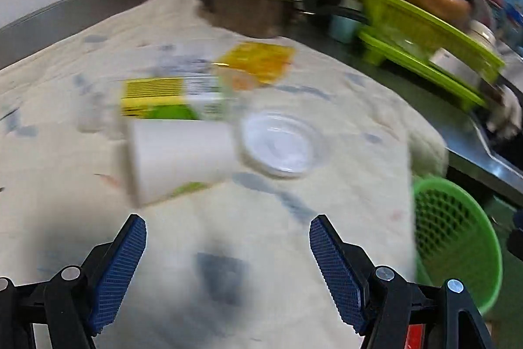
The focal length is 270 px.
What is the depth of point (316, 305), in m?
0.173
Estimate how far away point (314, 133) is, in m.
0.315
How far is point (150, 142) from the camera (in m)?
0.188
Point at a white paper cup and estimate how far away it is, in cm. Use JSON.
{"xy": [173, 155], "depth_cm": 19.2}
